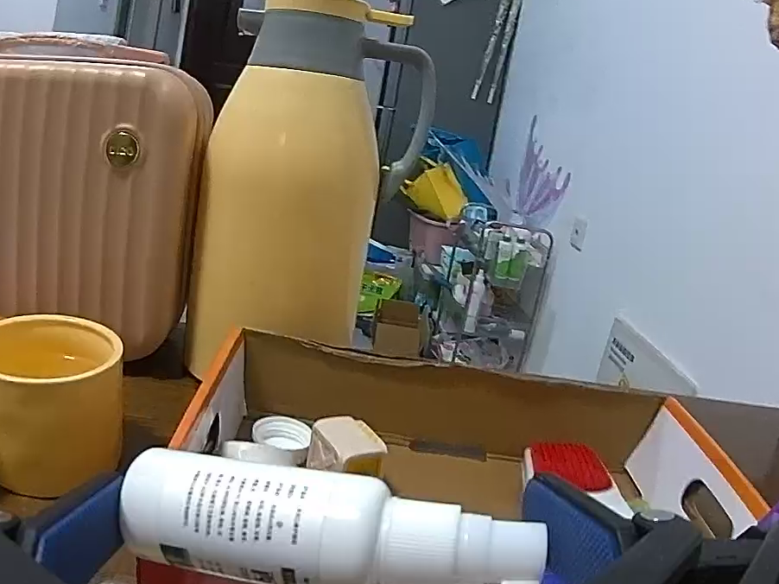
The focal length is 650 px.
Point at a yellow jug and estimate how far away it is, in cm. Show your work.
Pixel: (285, 178)
Edge pixels: (203, 173), (376, 202)
Size in the image = √((376 − 203)² + (202 − 173)²) = 175 px
Real size ≈ 13.1 cm
Depth = focal length × real size / size in the image = 650 × 13.1 / 175 = 48.7 cm
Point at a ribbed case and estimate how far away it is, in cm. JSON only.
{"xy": [22, 195], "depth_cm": 43.3}
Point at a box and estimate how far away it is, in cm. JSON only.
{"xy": [592, 407], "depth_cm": 44.2}
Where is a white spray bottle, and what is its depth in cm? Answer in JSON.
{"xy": [298, 528], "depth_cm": 12.4}
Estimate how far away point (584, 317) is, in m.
1.723
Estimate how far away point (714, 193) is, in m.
1.150
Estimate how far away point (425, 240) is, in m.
2.707
